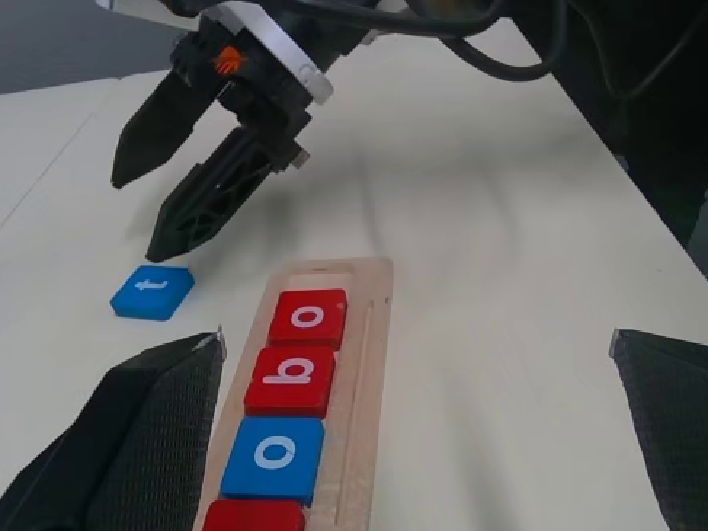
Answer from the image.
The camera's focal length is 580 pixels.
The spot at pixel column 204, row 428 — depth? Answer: 9.3 cm
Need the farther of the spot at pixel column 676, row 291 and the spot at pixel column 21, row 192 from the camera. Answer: the spot at pixel column 21, row 192
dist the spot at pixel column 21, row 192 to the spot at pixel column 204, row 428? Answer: 43.8 cm
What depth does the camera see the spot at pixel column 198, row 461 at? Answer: 8.9 cm
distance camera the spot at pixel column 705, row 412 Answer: 7.5 cm
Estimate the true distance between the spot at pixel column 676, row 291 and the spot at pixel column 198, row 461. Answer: 24.8 cm
